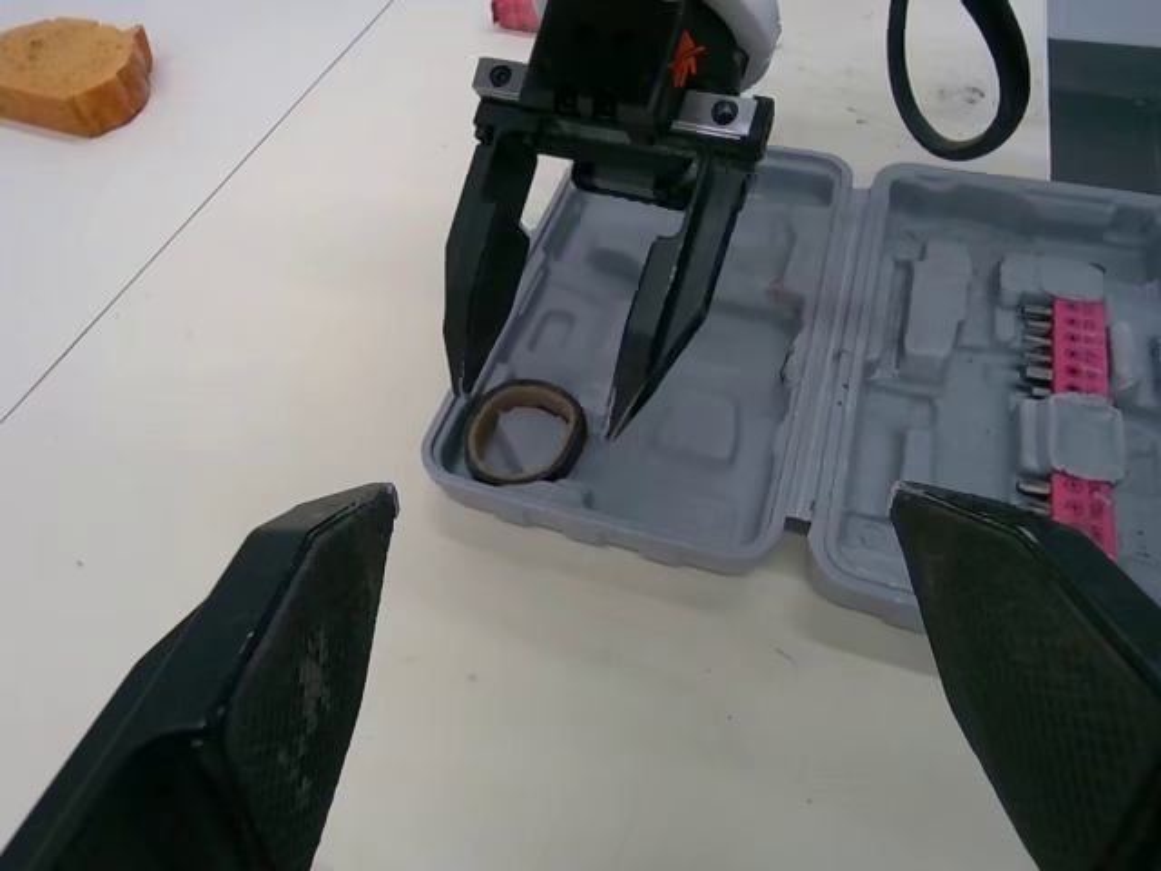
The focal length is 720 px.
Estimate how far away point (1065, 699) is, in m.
0.066
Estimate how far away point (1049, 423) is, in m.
0.221
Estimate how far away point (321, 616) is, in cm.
7.2
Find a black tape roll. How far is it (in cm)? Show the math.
Location: (517, 394)
Edges: (467, 432), (586, 432)
Size in pixels = 586 - 467 = 119 px
True size ≈ 4.1 cm
Distance = focal length · true size / size in pixels = 720 · 4.1 / 119 = 24.8 cm
